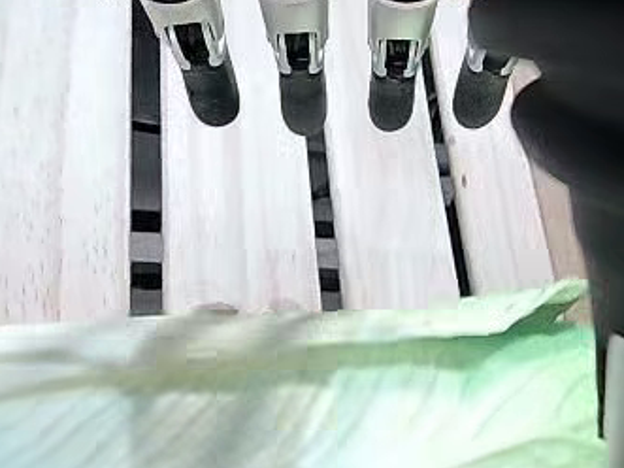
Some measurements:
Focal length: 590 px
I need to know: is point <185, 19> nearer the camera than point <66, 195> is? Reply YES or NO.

YES.

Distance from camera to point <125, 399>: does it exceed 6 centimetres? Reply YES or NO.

YES.

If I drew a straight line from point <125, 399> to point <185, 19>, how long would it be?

8.4 centimetres.

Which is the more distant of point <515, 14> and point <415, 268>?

Point <415, 268>.

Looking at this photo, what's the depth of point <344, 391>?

14.4 centimetres.

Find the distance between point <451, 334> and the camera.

16.2 centimetres.

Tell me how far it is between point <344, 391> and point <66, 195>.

13.0 centimetres.

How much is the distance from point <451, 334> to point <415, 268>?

11.4 centimetres.

